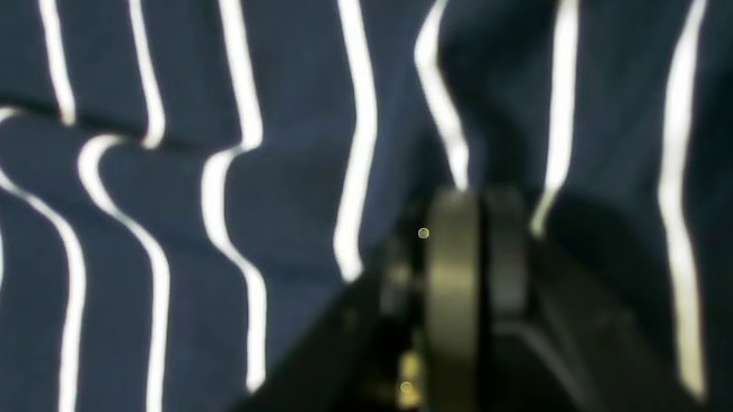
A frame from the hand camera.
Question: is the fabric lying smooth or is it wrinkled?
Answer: wrinkled

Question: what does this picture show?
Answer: a close-up of dark navy fabric with wavy white stripes, with a blurry dark gripper at the bottom edge.

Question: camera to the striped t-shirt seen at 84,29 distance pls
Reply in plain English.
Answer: Its depth is about 17.7 centimetres.

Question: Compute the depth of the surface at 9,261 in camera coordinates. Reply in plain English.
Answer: It's 19.8 centimetres away.

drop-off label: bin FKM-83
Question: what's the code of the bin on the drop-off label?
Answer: FKM-83

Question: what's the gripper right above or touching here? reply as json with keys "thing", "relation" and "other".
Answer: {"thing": "gripper", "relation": "over", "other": "striped fabric"}

